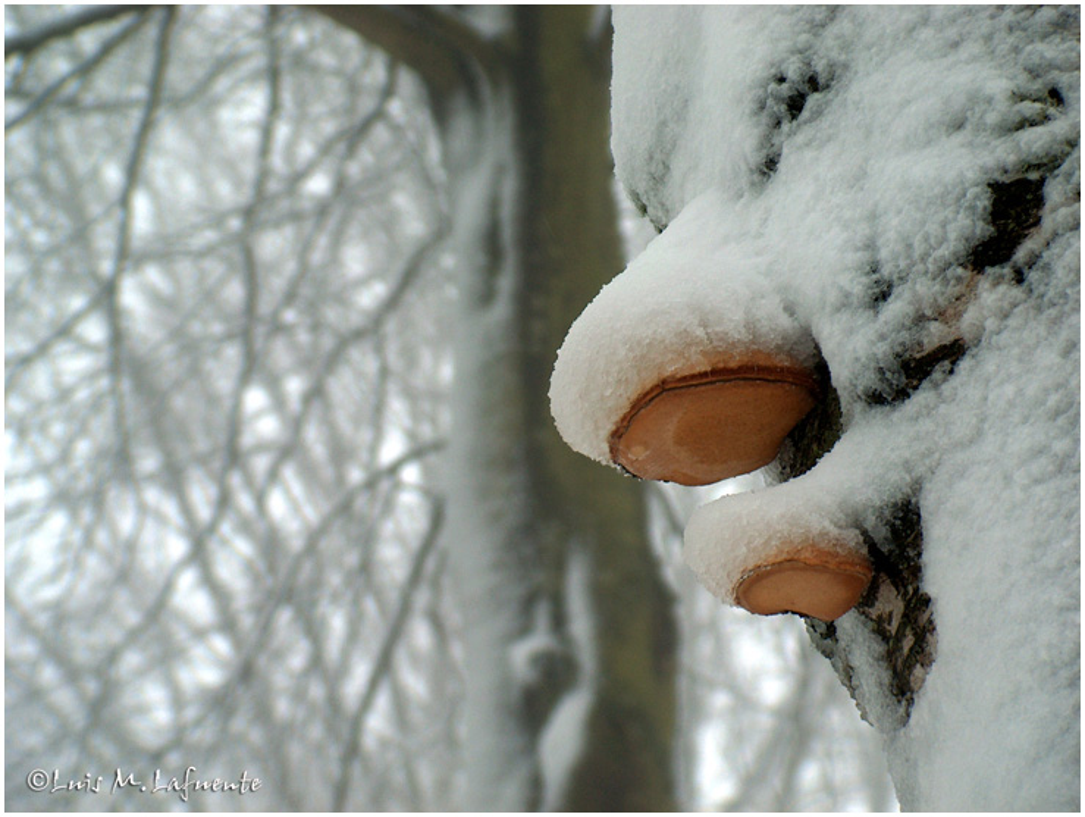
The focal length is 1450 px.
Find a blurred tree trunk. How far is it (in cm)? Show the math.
Location: (504, 441)
Endpoints: (504, 12), (580, 805)
Apparent size = sqrt((580 - 504)^2 + (805 - 12)^2) = 797 px
Actual size ≈ 125.3 cm
Distance = focal length * actual size / apparent size = 1450 * 125.3 / 797 = 228.0 cm
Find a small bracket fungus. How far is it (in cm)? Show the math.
Location: (714, 420)
Endpoints: (611, 457), (815, 384)
Apparent size = sqrt((815 - 611)^2 + (457 - 384)^2) = 217 px
Actual size ≈ 11.4 cm
Distance = focal length * actual size / apparent size = 1450 * 11.4 / 217 = 76.2 cm
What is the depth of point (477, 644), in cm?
219.4
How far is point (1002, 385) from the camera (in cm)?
66.7
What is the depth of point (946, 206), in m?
0.692
